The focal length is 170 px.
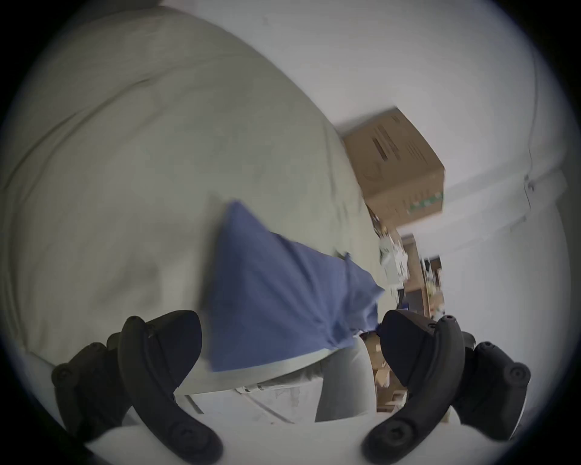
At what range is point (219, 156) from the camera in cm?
20.2

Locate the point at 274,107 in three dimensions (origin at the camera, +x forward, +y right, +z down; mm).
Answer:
(394, -45, -351)

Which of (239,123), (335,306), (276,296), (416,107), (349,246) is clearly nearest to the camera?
(276,296)

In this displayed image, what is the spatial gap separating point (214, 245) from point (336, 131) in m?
1.23

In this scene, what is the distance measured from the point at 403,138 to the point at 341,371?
1149mm

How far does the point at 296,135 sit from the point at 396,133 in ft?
2.71

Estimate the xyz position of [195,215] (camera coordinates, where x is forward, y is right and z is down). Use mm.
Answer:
(155, -95, -18)

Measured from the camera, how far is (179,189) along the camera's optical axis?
0.15 meters

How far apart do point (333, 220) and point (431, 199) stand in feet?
2.85

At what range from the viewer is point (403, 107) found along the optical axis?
811 mm

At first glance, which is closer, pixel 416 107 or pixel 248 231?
pixel 248 231

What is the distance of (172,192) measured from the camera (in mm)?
141

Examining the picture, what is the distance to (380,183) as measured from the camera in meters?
0.83

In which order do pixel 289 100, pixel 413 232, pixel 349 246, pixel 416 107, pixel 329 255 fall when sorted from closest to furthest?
pixel 329 255 < pixel 349 246 < pixel 289 100 < pixel 416 107 < pixel 413 232

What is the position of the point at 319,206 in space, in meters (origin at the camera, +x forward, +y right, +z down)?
(0.379, 0.064, -0.061)

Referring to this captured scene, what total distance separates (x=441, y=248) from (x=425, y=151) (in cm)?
230.0

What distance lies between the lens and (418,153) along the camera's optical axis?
70.3 cm

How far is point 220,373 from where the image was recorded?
11.9 centimetres

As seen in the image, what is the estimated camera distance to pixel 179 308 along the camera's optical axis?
11.6cm

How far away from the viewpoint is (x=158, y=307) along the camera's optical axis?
0.332 feet

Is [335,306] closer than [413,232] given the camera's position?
Yes

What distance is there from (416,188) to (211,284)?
1003 mm

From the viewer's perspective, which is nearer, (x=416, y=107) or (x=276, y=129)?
(x=276, y=129)
